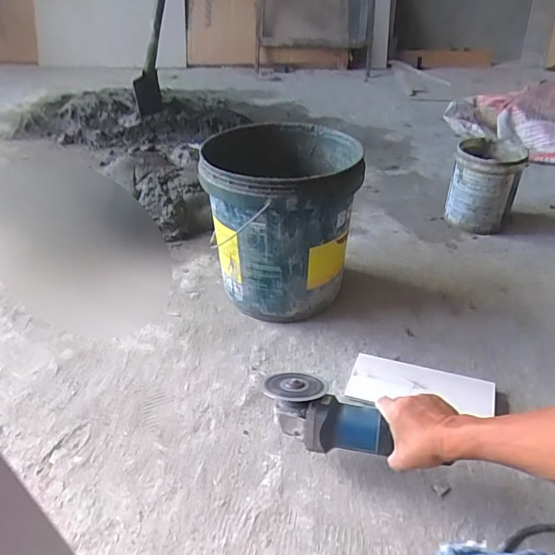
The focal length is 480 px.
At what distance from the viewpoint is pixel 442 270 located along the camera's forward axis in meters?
1.099

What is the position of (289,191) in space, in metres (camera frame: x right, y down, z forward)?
(0.020, -0.139, 0.766)

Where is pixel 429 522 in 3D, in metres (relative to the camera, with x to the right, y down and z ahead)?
(0.209, 0.336, 0.656)

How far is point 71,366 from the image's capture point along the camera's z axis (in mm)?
875

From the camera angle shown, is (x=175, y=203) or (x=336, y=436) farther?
(x=175, y=203)

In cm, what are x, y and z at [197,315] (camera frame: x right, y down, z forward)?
(-16.5, 7.8, 98.5)

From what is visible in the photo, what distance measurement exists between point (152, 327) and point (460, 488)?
614 mm

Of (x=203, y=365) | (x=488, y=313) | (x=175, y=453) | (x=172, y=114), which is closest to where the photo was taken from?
(x=175, y=453)

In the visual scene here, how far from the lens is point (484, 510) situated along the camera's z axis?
67.1 cm

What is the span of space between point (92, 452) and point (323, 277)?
0.500 metres

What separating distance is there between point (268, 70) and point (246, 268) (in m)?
1.800

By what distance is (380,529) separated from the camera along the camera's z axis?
0.652 metres

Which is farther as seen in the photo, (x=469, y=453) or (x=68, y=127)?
(x=68, y=127)

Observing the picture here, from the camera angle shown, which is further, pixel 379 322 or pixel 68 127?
pixel 68 127

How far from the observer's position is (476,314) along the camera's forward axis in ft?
3.228

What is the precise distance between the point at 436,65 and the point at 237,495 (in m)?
2.306

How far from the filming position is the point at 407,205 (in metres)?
1.339

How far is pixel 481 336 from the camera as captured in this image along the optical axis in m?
0.933

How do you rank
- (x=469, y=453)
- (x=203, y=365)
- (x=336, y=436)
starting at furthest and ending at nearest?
(x=203, y=365)
(x=336, y=436)
(x=469, y=453)

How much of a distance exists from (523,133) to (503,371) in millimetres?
1055

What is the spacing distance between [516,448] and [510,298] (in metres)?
0.583

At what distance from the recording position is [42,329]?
94.0 centimetres

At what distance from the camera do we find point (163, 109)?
1.686 meters
